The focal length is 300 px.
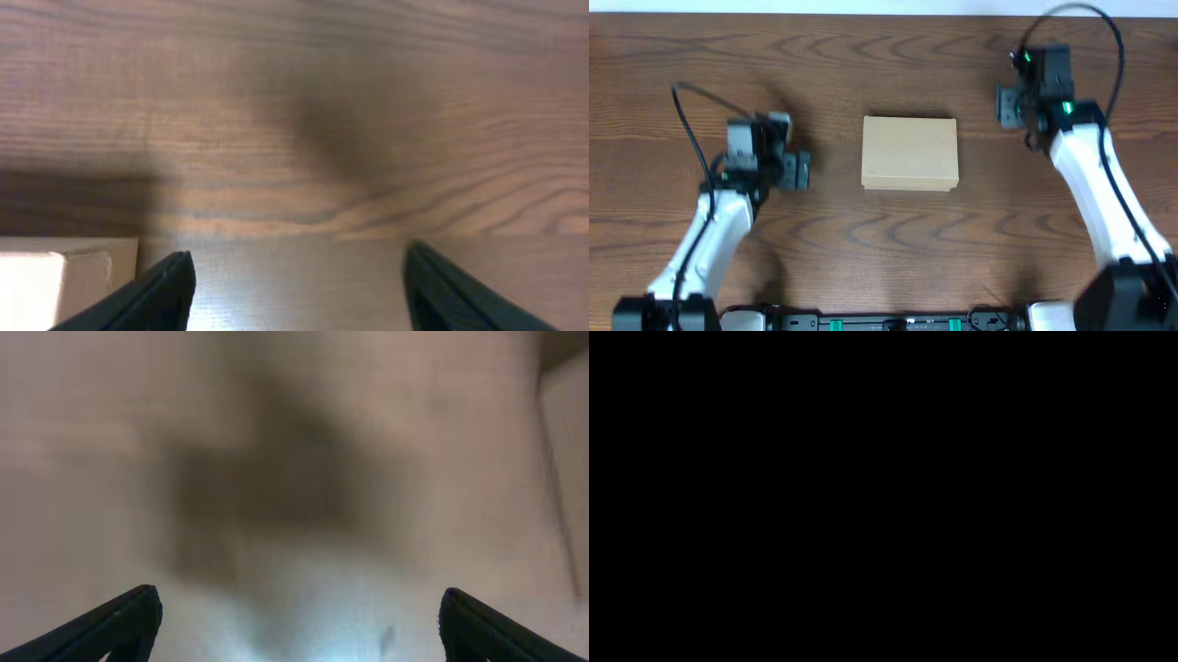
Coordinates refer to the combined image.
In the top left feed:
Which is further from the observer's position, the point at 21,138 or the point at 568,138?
the point at 568,138

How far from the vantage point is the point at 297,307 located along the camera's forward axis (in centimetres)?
25.5

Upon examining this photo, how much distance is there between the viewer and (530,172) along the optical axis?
0.301 metres

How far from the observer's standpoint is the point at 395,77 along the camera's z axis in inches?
12.01

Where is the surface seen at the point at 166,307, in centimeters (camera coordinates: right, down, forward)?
(-2.6, 3.0, 6.2)

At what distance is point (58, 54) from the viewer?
273 mm

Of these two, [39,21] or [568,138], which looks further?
[568,138]

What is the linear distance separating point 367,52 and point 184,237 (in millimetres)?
252

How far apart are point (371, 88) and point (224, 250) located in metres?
0.209

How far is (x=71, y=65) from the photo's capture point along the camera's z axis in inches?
10.73

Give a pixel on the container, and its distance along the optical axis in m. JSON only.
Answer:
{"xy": [46, 281], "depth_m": 0.149}

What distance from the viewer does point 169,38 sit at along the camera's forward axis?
0.941 ft

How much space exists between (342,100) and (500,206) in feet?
0.611

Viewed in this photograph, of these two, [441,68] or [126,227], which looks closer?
[126,227]

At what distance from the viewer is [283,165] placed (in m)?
0.276

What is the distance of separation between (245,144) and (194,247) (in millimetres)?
101

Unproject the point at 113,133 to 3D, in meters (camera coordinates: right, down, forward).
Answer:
(-0.159, -0.028, 0.265)

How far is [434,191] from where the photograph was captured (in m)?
0.287
